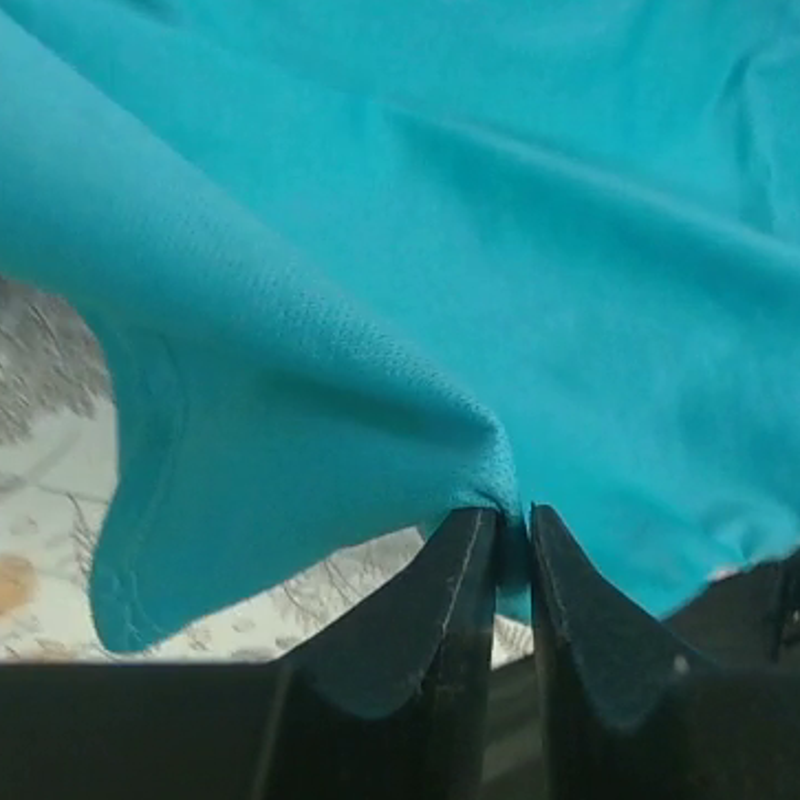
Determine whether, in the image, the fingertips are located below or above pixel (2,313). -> below
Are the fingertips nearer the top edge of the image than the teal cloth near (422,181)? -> no
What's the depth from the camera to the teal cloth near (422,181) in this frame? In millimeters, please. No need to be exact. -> 317
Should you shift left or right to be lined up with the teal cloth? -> left
